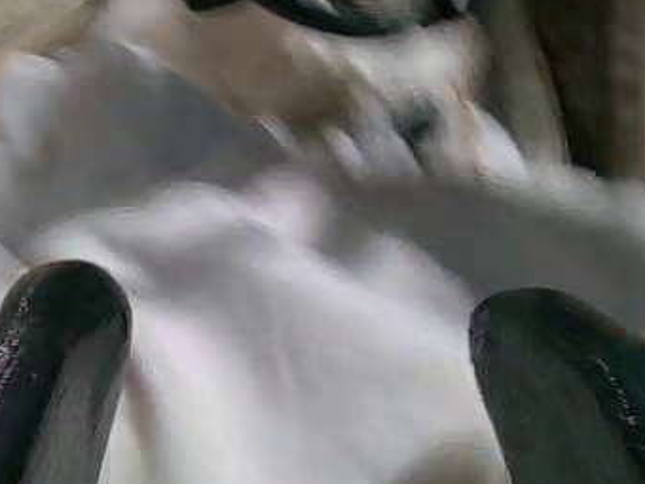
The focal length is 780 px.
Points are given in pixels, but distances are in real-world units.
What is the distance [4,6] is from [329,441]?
510mm

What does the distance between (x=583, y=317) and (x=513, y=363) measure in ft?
0.04

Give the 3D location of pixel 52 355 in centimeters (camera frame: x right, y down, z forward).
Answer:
(-2.6, 1.1, 7.3)

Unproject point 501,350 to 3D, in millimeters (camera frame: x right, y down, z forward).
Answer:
(22, 14, 99)

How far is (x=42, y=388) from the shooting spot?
0.07 meters

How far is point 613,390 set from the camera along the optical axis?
0.240 ft

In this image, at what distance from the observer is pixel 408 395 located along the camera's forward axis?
117mm

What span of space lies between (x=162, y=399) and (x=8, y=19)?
19.54 inches

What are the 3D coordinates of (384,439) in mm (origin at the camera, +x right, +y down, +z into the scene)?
(9, 29, 113)

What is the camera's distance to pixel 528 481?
9.2cm

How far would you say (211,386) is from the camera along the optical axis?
0.387ft

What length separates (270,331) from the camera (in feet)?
0.42

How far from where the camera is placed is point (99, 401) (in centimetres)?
8.7

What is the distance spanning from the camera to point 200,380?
4.64 inches

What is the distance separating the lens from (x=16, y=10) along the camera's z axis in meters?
0.53
